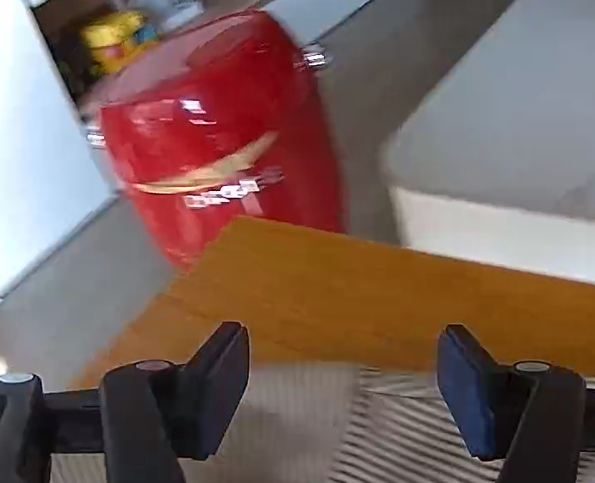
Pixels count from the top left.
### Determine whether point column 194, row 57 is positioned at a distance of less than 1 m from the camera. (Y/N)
Y.

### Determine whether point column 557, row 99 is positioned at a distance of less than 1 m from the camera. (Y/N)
Y.

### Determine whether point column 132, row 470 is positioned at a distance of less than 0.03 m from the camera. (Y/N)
N.

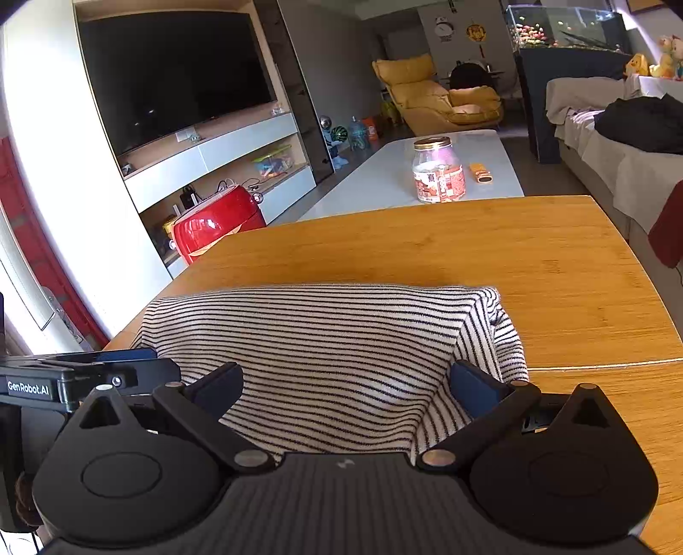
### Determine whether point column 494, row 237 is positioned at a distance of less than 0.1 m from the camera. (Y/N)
N.

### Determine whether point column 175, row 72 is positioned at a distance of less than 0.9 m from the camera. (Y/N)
N.

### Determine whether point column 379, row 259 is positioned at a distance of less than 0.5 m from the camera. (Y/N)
Y.

